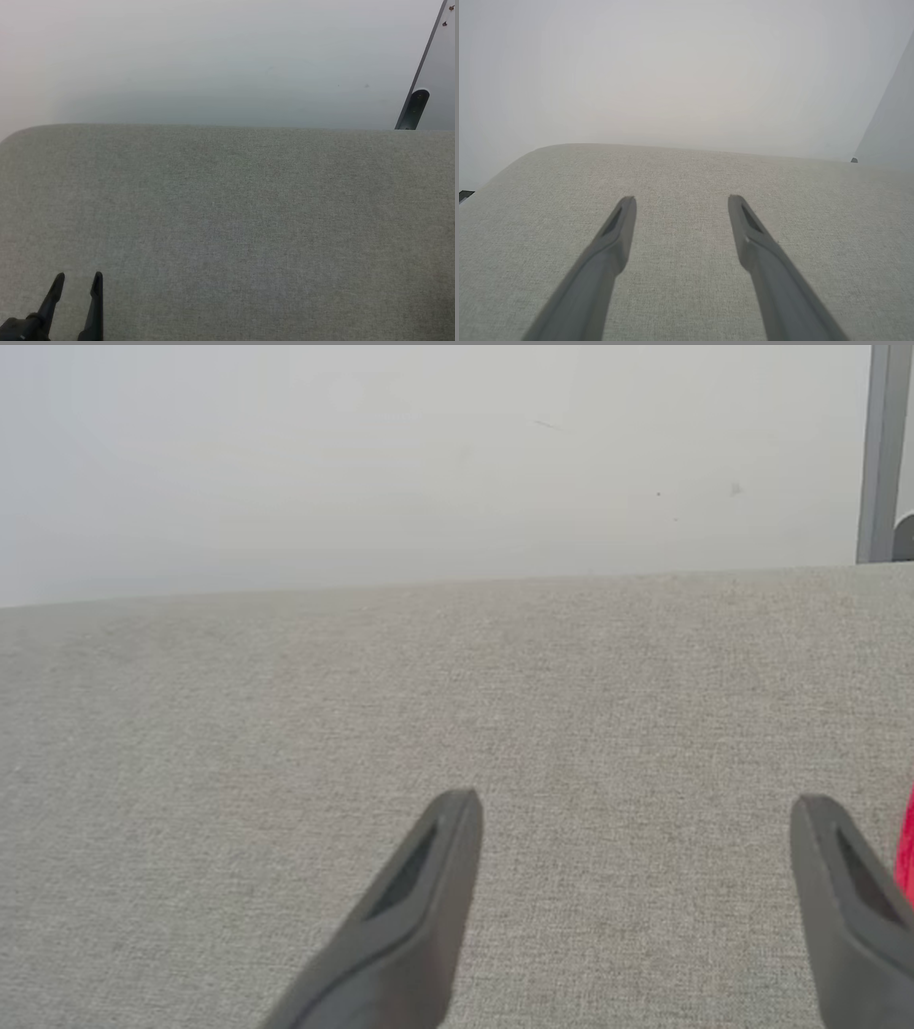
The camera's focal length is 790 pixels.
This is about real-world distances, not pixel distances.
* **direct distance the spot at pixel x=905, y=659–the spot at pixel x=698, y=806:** 13 centimeters.
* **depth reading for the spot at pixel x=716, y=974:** 24 centimeters.
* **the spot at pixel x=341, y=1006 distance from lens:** 8 centimeters.
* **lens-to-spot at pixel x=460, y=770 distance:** 34 centimeters.
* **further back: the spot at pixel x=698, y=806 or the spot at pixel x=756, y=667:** The spot at pixel x=756, y=667.
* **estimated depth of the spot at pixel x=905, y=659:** 33 centimeters.
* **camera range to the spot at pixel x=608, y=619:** 41 centimeters.
